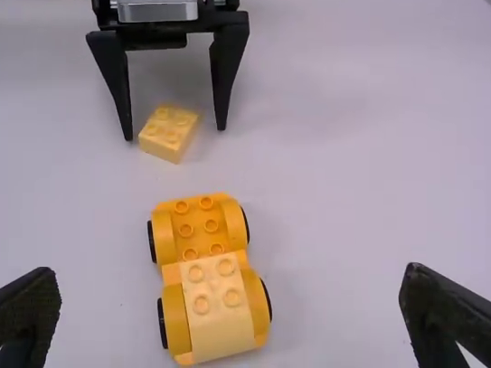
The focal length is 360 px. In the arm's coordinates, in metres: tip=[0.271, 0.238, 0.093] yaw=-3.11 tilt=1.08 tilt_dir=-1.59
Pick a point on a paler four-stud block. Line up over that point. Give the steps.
Paler four-stud block: pixel (217, 327)
Where the gripper would land: (209, 342)
Error right in the picture ≈ 0.003 m
Error up in the picture ≈ 0.006 m
Picture right, in the arm's axes = (cos(yaw), sin(yaw)) = (cos(-3.11), sin(-3.11)) = (-1.000, -0.032)
Picture up, in the arm's axes = (-sin(yaw), cos(yaw)) = (0.032, -1.000)
Move = error right × picture right + error up × picture up = 0.003 × (-1.000, -0.032) + 0.006 × (0.032, -1.000) = (-0.003, -0.006) m
New position = tip + move = (0.271, 0.238) + (-0.003, -0.006) = (0.268, 0.232) m
Distance to move = √((-0.003)² + (-0.006)²) = 0.007 m
Lined up to begin with (within 0.02 m)? 0.007 < 0.02, so yes
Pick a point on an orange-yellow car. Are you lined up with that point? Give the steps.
Orange-yellow car: pixel (201, 229)
Where the gripper would land: (209, 342)
Error right in the picture ≈ -0.007 m
Error up in the picture ≈ 0.065 m
Picture right, in the arm's axes = (cos(yaw), sin(yaw)) = (cos(-3.11), sin(-3.11)) = (-1.000, -0.032)
Picture up, in the arm's axes = (-sin(yaw), cos(yaw)) = (0.032, -1.000)
Move = error right × picture right + error up × picture up = -0.007 × (-1.000, -0.032) + 0.065 × (0.032, -1.000) = (0.009, -0.065) m
New position = tip + move = (0.271, 0.238) + (0.009, -0.065) = (0.280, 0.173) m
Distance to move = √(0.009² + (-0.065)²) = 0.066 m
Lined up (within 0.02 m)? 0.066 ≥ 0.02, so no
